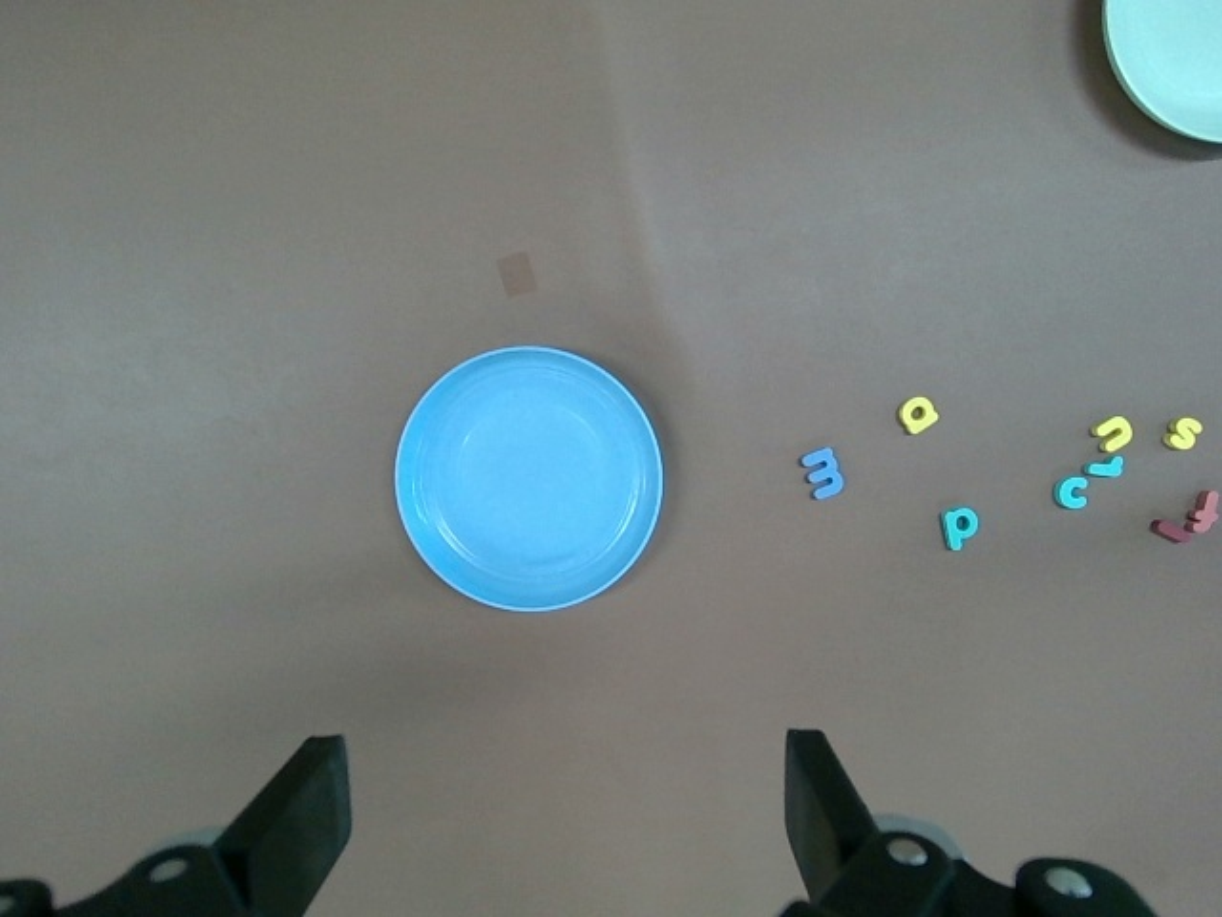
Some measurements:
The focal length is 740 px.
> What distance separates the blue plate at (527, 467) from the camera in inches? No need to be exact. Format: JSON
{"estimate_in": 22}
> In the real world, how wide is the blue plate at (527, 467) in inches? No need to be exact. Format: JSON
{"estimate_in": 8}
